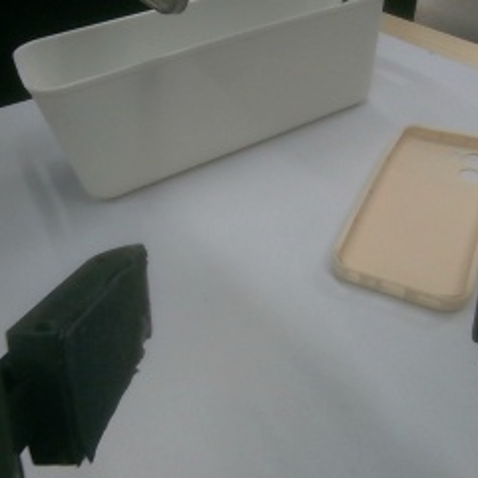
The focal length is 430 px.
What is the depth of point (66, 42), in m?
0.326
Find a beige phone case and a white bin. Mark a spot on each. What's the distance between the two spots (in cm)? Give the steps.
Beige phone case: at (409, 251), depth ≈ 26.9 cm
White bin: at (162, 90), depth ≈ 29.1 cm
Difference across the image ≈ 19.2 cm
Depth difference = 29.1 - 26.9 = 2.2 cm
Distance = √(difference across the image² + depth difference²) = √(19.2² + 2.2²) = 19.3 cm
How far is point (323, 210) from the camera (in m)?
0.303
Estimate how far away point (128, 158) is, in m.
0.309
